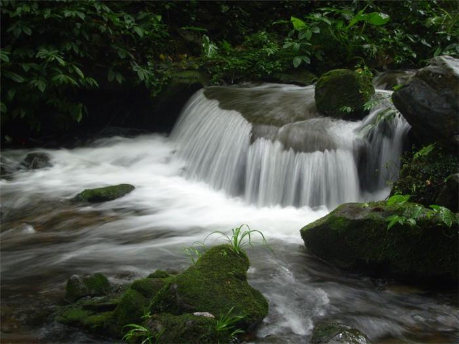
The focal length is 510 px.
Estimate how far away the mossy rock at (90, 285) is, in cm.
359.4
